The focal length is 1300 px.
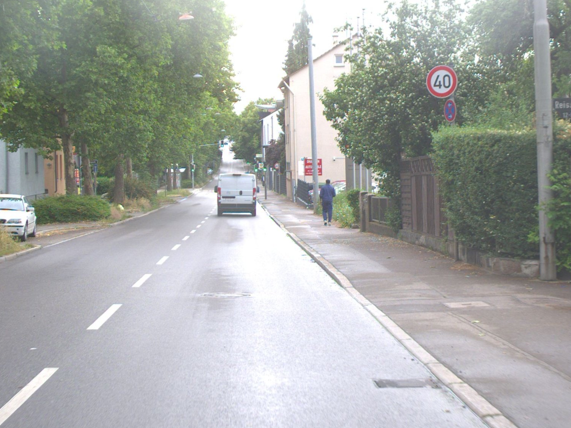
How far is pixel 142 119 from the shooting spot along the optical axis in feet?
199

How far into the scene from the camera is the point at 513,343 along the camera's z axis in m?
12.7

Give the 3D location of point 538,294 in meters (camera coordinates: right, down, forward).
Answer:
(3.45, 1.09, 17.80)

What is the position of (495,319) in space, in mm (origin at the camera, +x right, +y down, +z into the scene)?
(2377, 1187, 14785)

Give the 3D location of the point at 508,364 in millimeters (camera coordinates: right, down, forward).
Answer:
(1920, 1290, 11260)

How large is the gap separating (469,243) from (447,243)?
302cm

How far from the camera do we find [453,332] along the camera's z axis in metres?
13.8

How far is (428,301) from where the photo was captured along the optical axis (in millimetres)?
17518

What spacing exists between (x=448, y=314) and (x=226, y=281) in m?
6.46

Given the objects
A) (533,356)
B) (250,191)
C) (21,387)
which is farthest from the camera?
(250,191)

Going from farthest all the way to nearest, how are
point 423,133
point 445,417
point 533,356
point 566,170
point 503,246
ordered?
point 423,133
point 503,246
point 566,170
point 533,356
point 445,417

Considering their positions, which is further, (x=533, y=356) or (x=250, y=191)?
(x=250, y=191)

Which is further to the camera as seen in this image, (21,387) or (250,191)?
(250,191)

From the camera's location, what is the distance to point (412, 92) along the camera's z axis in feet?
106

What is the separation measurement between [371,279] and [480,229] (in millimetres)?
2484

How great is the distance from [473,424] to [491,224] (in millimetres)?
12706

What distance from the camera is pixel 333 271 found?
24328 millimetres

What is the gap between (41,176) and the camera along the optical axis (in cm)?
7300

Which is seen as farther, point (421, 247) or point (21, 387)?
point (421, 247)

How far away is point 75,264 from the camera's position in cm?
2584

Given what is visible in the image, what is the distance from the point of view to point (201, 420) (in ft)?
28.6

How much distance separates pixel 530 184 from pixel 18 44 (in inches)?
621

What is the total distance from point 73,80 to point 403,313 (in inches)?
1552
